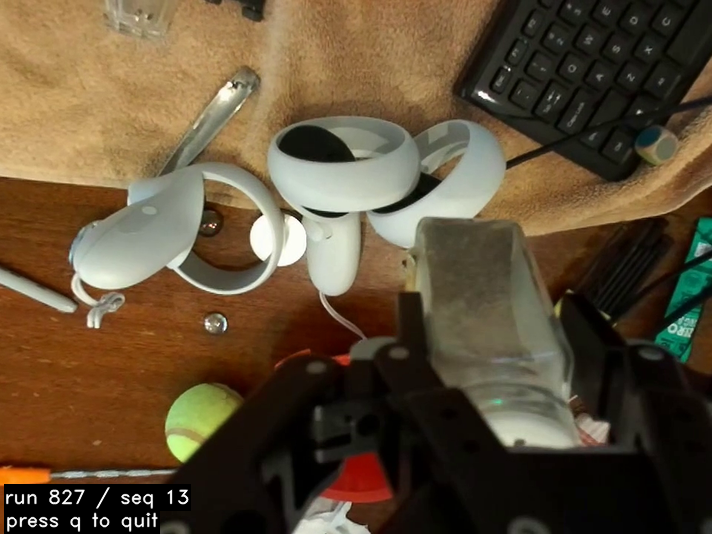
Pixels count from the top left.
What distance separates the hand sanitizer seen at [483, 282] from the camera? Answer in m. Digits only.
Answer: 0.164
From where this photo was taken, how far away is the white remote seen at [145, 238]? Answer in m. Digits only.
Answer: 0.312
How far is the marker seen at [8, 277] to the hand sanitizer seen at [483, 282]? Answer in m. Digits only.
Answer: 0.396
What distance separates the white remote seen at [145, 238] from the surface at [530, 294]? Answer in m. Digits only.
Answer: 0.229
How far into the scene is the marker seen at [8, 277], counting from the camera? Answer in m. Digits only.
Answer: 0.425
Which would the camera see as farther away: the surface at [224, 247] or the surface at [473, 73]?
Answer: surface at [224, 247]
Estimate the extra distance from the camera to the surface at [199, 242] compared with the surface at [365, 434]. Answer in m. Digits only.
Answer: 0.298
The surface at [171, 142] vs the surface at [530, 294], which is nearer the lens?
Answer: surface at [530, 294]
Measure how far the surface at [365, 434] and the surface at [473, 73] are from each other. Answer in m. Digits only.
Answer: 0.288
